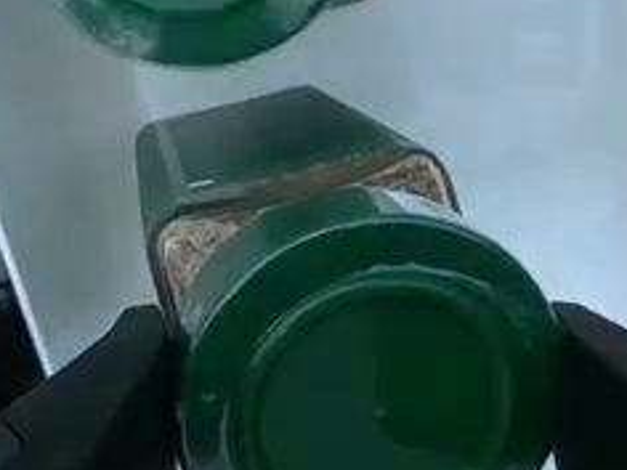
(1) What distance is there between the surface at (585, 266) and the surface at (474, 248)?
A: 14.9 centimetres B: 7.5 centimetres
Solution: A
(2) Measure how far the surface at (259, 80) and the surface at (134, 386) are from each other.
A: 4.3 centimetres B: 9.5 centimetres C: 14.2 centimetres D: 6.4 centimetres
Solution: C
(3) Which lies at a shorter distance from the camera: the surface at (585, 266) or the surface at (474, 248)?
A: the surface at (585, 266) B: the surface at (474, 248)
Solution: B
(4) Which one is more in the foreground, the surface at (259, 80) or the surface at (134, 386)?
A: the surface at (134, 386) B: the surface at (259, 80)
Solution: A
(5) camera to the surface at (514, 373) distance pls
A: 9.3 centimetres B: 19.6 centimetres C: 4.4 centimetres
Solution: A
